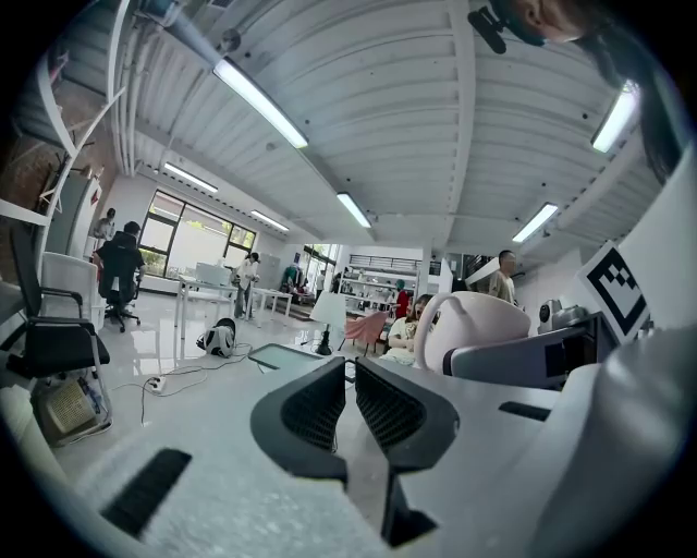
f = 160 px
Question: Straight-line distance, the spot at (390,126) to the spot at (415,316)?
Options: 7 feet | 10 feet
Answer: 7 feet

Question: The spot at (212,317) and the spot at (220,221): distance?
Options: 6 feet | 10 feet
Answer: 10 feet

Question: What depth does the camera see the spot at (218,228) at?
Options: 21 feet | 13 feet | 8 feet | 35 feet
Answer: 13 feet

Question: What is the depth value of the spot at (245,162)?
Options: 7 feet | 4 feet
Answer: 7 feet

Question: For my depth test, please say which of the spot at (220,221) and the spot at (485,229) is the farther object.
Options: the spot at (485,229) | the spot at (220,221)
Answer: the spot at (220,221)

Question: Is the spot at (212,317) located more distant from the camera compared to the spot at (390,126)?
Options: Yes | No
Answer: Yes

